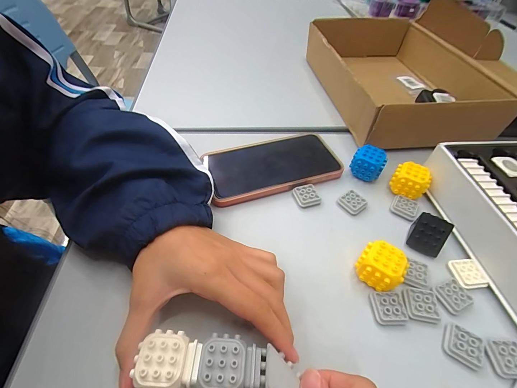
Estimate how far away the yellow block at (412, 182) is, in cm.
31.1
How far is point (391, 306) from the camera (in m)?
0.227
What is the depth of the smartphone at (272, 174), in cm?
33.7
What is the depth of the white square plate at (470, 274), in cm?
25.4
